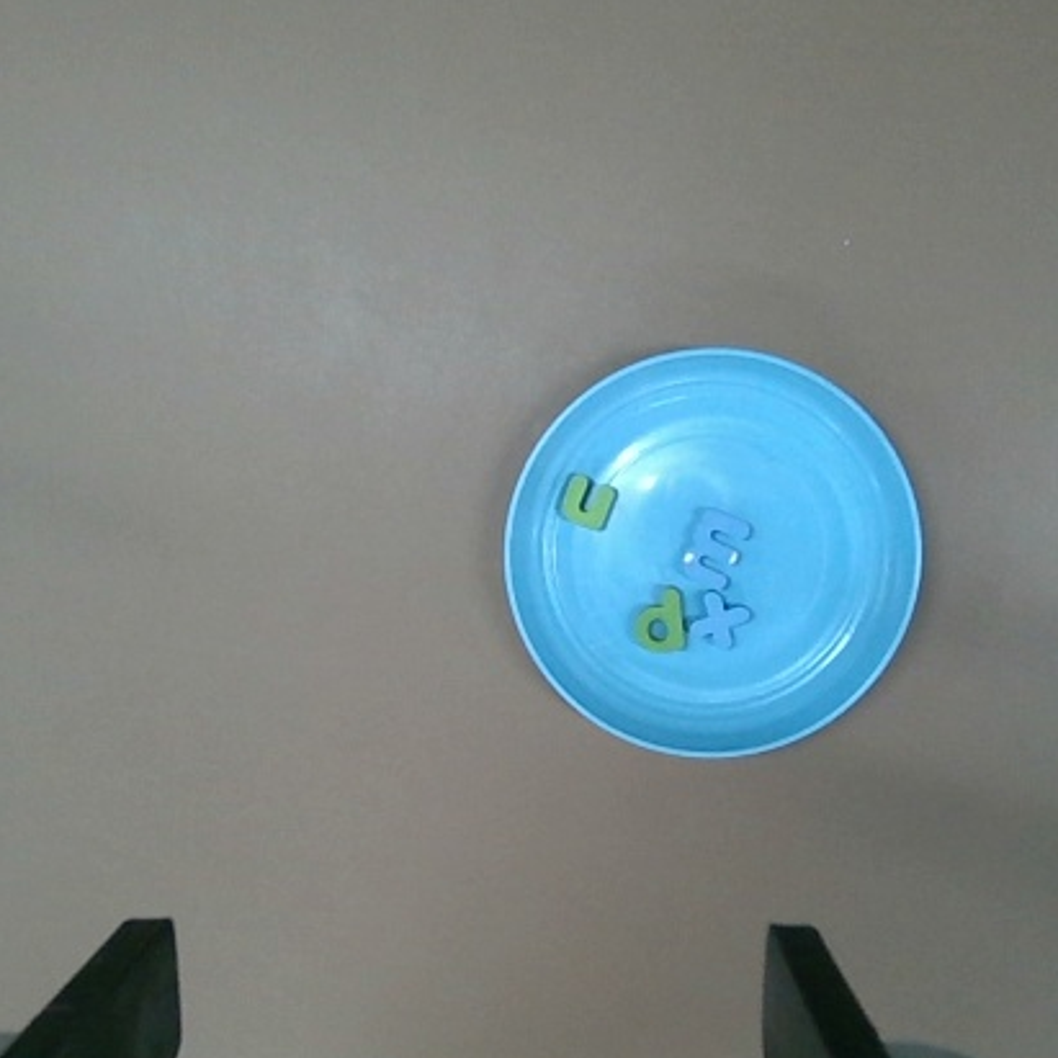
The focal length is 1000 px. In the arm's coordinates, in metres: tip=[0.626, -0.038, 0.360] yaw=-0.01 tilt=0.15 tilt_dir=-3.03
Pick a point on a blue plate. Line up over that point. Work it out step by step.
Blue plate: pixel (711, 611)
Where the gripper would land: (617, 650)
Error right in the picture ≈ 0.048 m
Error up in the picture ≈ 0.020 m
Picture right, in the arm's axes = (cos(yaw), sin(yaw)) = (cos(-0.01), sin(-0.01)) = (1.000, -0.010)
Picture up, in the arm's axes = (-sin(yaw), cos(yaw)) = (0.010, 1.000)
Move = error right · picture right + error up · picture up = 0.048 · (1.000, -0.010) + 0.020 · (0.010, 1.000) = (0.048, 0.020) m
New position = tip + move = (0.626, -0.038) + (0.048, 0.020) = (0.674, -0.018) m
Length of the move = √(0.048² + 0.020²) = 0.052 m
Lined up before the move (within 0.02 m)? 0.052 ≥ 0.02, so no
